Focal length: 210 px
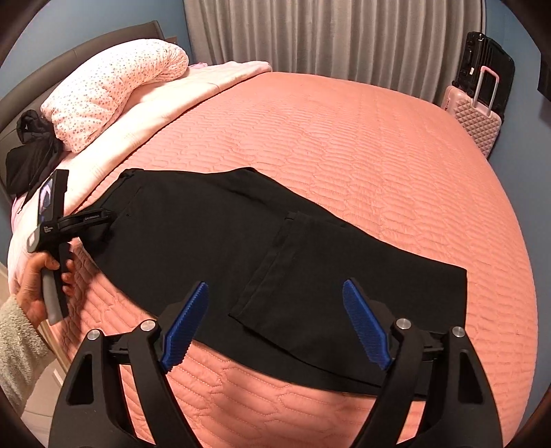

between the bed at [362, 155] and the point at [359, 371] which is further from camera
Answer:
The bed at [362, 155], it's more distant.
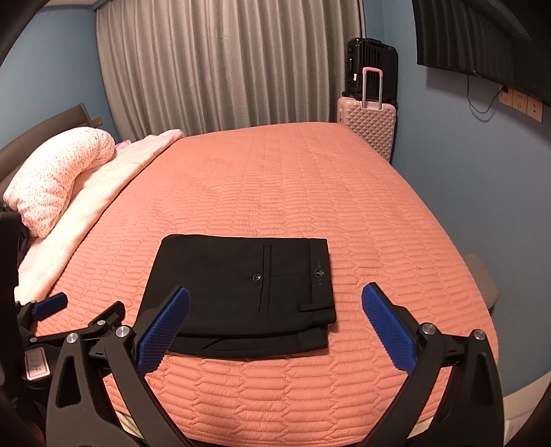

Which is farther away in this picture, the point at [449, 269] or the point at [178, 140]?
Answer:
The more distant is the point at [178, 140].
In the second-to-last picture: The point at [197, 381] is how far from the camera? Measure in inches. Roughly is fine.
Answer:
Approximately 7 in.
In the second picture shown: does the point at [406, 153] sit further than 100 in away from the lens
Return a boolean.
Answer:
False
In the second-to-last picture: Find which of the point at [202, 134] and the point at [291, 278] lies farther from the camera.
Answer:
The point at [202, 134] sits farther back.
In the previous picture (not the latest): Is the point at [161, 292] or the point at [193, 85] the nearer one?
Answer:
The point at [161, 292] sits closer.
